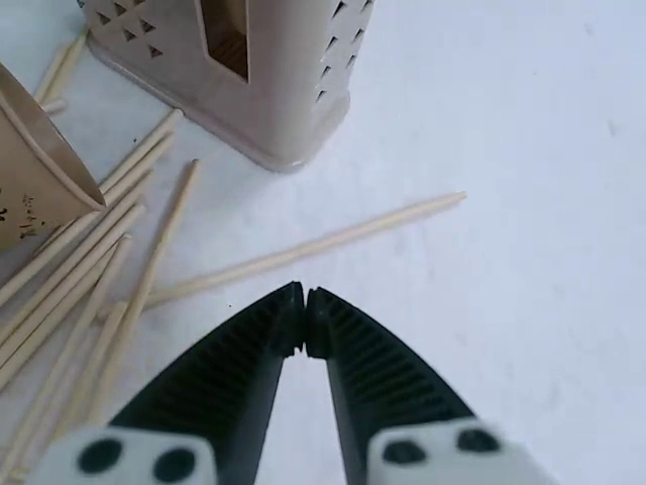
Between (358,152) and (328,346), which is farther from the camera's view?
(358,152)

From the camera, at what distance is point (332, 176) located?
24.8 cm

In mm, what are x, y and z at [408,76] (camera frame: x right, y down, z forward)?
(55, -97, 277)

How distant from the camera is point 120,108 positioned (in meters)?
0.248

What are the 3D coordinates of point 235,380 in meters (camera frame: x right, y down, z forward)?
(-0.017, 0.030, 0.098)

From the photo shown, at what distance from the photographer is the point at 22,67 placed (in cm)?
24.9

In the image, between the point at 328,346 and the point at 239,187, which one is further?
the point at 239,187

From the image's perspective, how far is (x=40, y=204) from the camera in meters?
0.170

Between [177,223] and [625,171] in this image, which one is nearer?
[177,223]

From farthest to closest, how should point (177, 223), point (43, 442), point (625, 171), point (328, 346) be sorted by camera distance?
point (625, 171) → point (177, 223) → point (43, 442) → point (328, 346)

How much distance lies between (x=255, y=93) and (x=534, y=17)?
0.219 metres

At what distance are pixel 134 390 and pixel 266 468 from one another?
2.60 inches

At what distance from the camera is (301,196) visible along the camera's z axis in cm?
24.2

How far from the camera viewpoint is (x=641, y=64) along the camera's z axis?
303mm

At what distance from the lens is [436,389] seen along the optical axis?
9.3 centimetres

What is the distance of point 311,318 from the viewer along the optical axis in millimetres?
131

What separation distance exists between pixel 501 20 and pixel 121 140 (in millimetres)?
248

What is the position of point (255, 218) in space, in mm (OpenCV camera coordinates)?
(-31, -10, 234)

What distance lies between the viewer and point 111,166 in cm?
23.6

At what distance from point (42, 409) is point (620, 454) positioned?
0.260 meters

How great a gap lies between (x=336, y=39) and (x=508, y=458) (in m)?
0.155

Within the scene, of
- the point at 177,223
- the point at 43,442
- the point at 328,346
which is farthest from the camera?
the point at 177,223

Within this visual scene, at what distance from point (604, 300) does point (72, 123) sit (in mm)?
293
